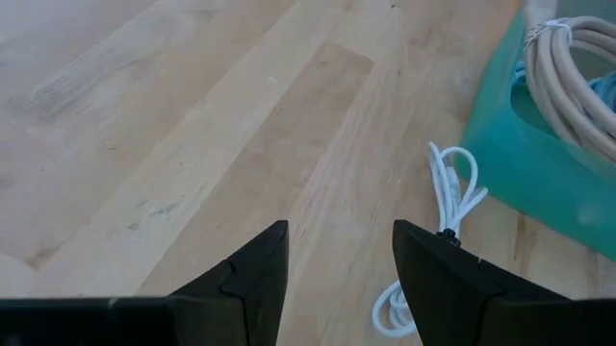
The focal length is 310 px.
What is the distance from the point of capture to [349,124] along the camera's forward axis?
0.232 metres

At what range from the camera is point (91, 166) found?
0.183 metres

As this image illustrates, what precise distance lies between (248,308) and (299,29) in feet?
0.879

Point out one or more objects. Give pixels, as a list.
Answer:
- small bundled thin white cord (452, 206)

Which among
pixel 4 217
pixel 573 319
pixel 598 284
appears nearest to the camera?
pixel 573 319

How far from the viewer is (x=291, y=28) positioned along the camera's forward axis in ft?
0.905

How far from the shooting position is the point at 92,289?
0.498ft

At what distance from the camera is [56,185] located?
174 mm

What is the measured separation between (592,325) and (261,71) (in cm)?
24.0

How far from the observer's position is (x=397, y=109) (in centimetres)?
24.8

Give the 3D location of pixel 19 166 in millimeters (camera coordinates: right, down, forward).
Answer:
(-166, -5, 176)

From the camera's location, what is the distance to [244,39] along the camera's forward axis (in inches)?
10.20

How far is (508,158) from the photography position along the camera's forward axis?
7.46 inches

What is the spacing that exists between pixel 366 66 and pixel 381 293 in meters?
0.185

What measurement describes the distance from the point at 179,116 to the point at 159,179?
49mm

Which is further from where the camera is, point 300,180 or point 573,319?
point 300,180

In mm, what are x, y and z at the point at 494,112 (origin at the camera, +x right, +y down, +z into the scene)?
(109, -38, 184)

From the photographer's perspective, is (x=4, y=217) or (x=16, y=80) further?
(x=16, y=80)
